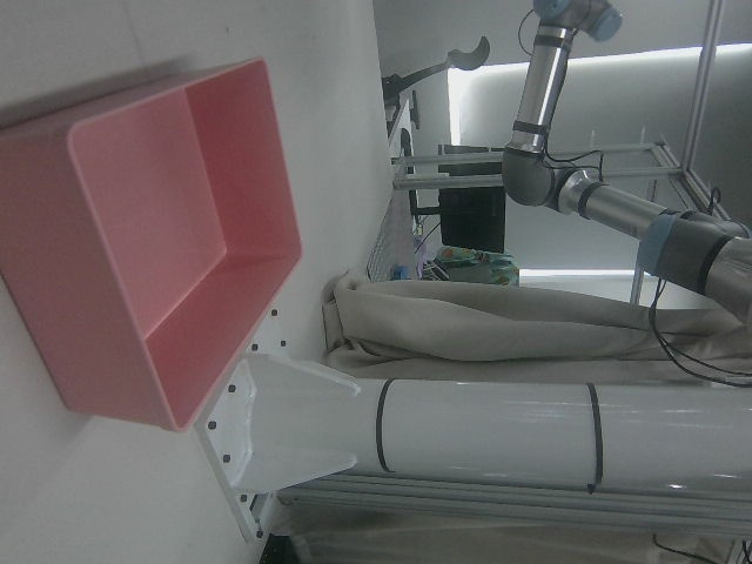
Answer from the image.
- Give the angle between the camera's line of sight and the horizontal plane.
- 12°
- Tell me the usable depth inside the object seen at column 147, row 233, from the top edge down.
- 0.10 meters
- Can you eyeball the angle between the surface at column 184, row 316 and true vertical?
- 2°
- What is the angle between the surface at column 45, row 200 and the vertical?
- 5°
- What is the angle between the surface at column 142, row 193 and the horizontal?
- 1°
